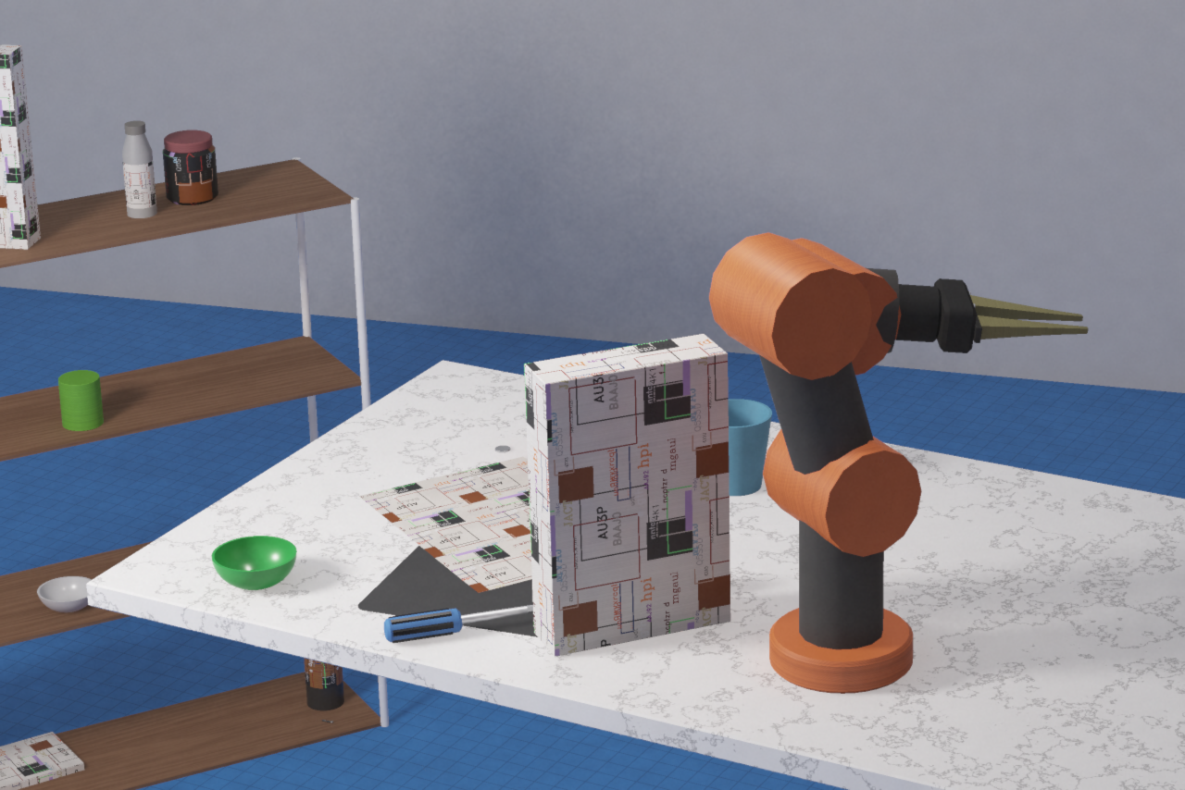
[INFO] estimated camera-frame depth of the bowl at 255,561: 3.46m
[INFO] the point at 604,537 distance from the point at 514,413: 0.65m
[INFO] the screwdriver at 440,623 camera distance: 3.29m
